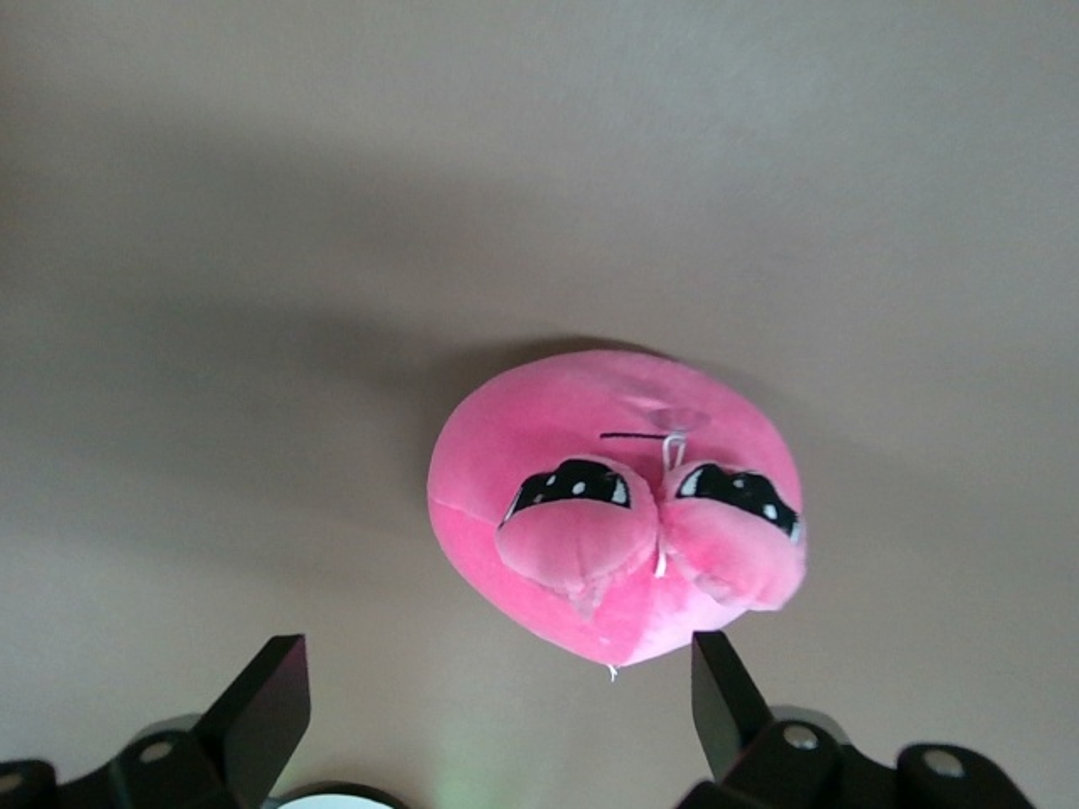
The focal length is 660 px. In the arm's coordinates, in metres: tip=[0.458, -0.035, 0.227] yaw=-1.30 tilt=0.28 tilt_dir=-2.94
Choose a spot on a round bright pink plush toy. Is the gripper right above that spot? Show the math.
Round bright pink plush toy: at (616, 498)
Spot straight below the gripper: (521, 429)
Error right in the picture ≈ 0.035 m
Error up in the picture ≈ 0.003 m
Picture right, in the arm's axes = (cos(yaw), sin(yaw)) = (cos(-1.30), sin(-1.30)) = (0.267, -0.964)
Picture up, in the arm's axes = (-sin(yaw), cos(yaw)) = (0.964, 0.267)
Move = error right × picture right + error up × picture up = 0.035 × (0.267, -0.964) + 0.003 × (0.964, 0.267) = (0.012, -0.033) m
New position = tip + move = (0.458, -0.035) + (0.012, -0.033) = (0.470, -0.068) m
Distance to move = √(0.012² + (-0.033)²) = 0.035 m
Lined up (within 0.02 m)? 0.035 ≥ 0.02, so no
